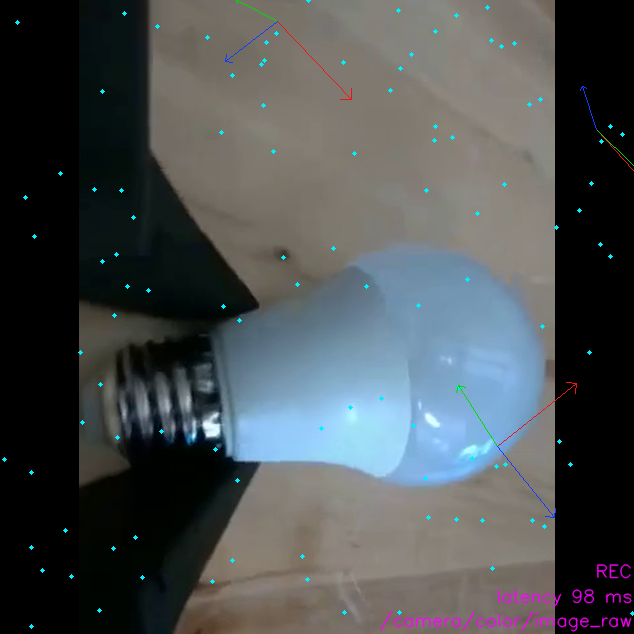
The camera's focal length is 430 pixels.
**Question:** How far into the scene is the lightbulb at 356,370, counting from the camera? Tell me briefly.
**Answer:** Roughly 3.3 inches.

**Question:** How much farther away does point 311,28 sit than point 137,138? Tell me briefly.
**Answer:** Estimated 4.3 inches.

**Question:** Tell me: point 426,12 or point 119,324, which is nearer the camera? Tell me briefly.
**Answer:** Going with point 119,324.

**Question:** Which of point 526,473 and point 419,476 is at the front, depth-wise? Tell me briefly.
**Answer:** I'd say point 419,476.

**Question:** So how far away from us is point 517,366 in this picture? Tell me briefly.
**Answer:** Close to 3.4 inches.

